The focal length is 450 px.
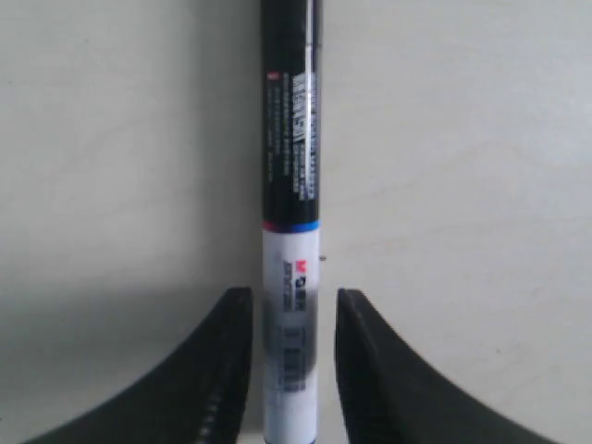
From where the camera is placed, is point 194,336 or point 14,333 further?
point 14,333

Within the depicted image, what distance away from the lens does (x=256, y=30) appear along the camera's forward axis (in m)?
0.121

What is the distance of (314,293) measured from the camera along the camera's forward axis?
4.75 inches

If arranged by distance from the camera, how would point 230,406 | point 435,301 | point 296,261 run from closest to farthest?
1. point 230,406
2. point 296,261
3. point 435,301

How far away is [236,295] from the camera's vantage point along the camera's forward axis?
4.27 inches

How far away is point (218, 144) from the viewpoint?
0.125 m

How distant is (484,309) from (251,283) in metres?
0.074

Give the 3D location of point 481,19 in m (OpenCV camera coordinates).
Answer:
(0.052, -0.050, 0.127)

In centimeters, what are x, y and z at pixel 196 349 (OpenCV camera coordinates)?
(-1.8, 2.7, 8.5)

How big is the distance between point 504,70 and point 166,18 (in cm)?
9.4

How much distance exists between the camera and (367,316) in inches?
3.91

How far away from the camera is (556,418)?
0.158 metres

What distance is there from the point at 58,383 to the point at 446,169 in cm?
12.8

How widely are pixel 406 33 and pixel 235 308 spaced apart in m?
0.085

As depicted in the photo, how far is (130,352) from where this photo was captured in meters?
0.134

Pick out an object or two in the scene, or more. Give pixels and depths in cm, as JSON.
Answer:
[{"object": "marker", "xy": [291, 185], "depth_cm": 11.2}]

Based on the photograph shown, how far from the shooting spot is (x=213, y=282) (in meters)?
0.133

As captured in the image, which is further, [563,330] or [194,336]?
[563,330]
